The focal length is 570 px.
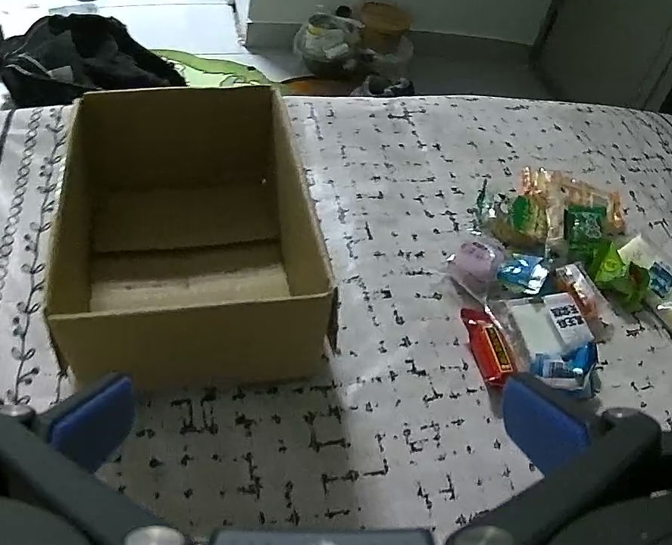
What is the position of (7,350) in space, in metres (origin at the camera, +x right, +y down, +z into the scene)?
(-0.222, 0.055, 0.334)

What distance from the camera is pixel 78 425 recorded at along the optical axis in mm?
105

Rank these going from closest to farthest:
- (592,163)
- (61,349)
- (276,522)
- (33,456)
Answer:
(33,456)
(61,349)
(276,522)
(592,163)

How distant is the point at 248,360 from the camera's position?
31.6 centimetres

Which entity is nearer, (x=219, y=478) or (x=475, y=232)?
(x=219, y=478)

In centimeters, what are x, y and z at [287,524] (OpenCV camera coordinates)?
(-2.8, 14.8, 30.8)

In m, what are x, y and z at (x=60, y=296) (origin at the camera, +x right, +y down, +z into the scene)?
(-0.153, 0.015, 0.288)

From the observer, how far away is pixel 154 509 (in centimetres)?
29.3

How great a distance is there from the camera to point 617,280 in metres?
0.444

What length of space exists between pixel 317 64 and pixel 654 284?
1095 millimetres

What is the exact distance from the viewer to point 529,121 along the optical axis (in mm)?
601

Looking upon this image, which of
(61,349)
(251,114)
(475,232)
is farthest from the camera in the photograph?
(475,232)

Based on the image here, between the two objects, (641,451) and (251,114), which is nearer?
(641,451)

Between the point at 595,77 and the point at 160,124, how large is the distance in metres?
1.388

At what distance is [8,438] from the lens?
7.8 centimetres

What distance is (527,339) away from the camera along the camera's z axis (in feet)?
1.310

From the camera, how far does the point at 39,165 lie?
44.6cm

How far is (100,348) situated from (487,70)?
5.063ft

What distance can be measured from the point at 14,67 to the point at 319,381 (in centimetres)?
91.2

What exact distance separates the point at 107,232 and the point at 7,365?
132mm

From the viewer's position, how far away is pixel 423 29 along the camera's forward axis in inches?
60.15

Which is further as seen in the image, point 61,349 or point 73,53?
point 73,53

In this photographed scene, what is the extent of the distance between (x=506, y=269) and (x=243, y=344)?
0.235 metres
